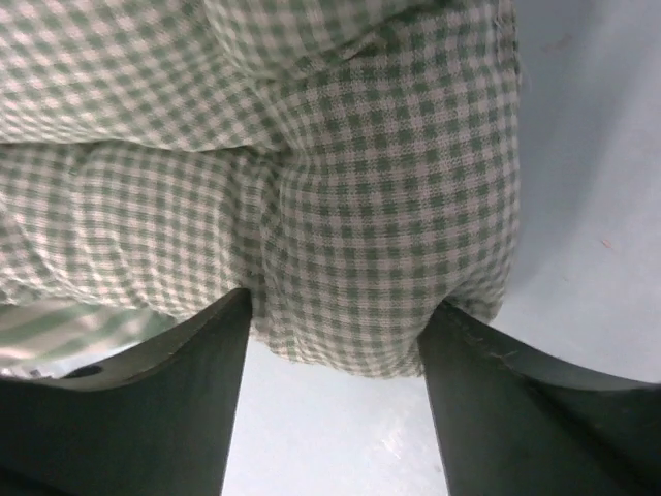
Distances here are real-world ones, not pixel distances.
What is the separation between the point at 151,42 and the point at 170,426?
102mm

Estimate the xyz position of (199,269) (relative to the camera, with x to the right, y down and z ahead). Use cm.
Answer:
(-5.2, 0.9, 15.4)

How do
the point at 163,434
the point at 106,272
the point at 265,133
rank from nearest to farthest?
the point at 163,434
the point at 265,133
the point at 106,272

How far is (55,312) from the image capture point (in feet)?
0.64

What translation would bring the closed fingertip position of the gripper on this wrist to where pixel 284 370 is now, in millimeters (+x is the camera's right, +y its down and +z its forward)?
(-28, 54, 79)

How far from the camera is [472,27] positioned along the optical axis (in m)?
0.11

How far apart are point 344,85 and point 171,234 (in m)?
0.09

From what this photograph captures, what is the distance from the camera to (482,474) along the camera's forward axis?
0.271 ft

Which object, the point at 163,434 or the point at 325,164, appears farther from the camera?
the point at 325,164

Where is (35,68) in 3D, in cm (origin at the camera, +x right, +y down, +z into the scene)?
(-9.2, -5.4, 12.3)

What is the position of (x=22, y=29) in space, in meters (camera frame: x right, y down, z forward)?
(-0.088, -0.060, 0.113)

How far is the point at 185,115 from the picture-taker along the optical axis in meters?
0.13

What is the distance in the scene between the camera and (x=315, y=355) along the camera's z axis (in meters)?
0.14

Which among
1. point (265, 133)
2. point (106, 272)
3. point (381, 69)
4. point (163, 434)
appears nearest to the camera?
point (163, 434)

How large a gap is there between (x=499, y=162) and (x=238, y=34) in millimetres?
82

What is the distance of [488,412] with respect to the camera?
7.9cm

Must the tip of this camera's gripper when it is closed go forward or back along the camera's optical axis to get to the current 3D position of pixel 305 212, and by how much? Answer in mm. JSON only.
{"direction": "back", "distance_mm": 22}

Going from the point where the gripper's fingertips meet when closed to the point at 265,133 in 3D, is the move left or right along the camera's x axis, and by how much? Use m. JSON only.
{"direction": "left", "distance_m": 0.022}

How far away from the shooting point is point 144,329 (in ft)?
0.66

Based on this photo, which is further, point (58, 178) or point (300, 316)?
point (58, 178)

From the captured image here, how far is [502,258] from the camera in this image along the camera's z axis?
131 mm

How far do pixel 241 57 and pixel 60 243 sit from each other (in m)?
0.11

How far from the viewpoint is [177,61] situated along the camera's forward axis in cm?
12.0

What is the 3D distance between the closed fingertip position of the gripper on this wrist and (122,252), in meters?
0.09

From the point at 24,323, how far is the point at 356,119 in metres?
0.19

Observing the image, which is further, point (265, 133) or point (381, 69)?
point (265, 133)
